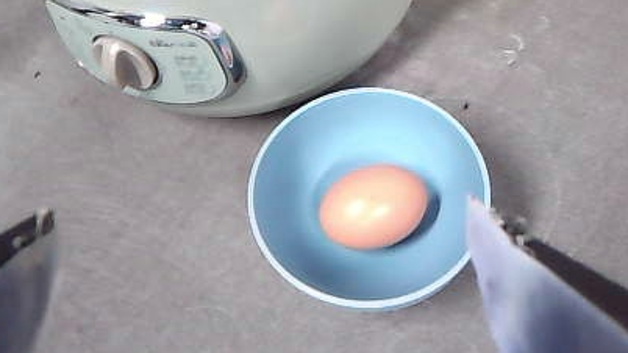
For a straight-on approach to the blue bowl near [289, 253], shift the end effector 1 centimetre to the right and 14 centimetres down.
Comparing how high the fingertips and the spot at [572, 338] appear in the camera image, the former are higher.
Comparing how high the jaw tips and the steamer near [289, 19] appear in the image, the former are lower.
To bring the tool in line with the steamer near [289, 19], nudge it right.
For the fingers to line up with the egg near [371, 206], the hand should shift 5 centimetres to the right.
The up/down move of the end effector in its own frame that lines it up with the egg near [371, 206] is 11 centimetres down.
